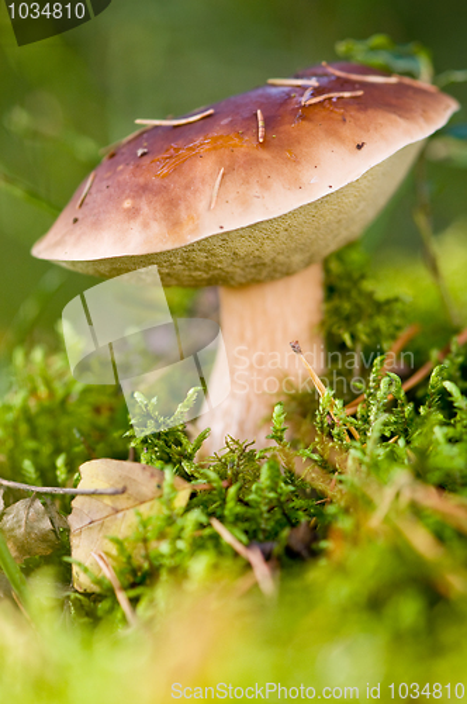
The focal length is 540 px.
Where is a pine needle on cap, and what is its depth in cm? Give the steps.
Position in the image: (331, 96)
Edges: (303, 103), (362, 90)
Size in the image = √((362 - 303)² + (103 - 90)²) = 60 px
True size ≈ 1.6 cm
Depth = focal length × true size / size in the image = 540 × 1.6 / 60 = 14.4 cm
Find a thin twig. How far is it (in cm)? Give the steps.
Position in the image: (379, 78)
Edges: (322, 65), (436, 88)
Size in the image = √((436 - 322)² + (88 - 65)²) = 116 px
True size ≈ 3.4 cm
Depth = focal length × true size / size in the image = 540 × 3.4 / 116 = 15.8 cm
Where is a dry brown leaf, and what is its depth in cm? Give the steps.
Position in the image: (113, 510)
Edges: (73, 585), (148, 465)
Size in the image = √((148 - 73)² + (585 - 465)²) = 142 px
True size ≈ 3.2 cm
Depth = focal length × true size / size in the image = 540 × 3.2 / 142 = 12.2 cm
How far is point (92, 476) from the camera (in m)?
0.124
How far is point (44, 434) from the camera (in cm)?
19.6
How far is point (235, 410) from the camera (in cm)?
18.7
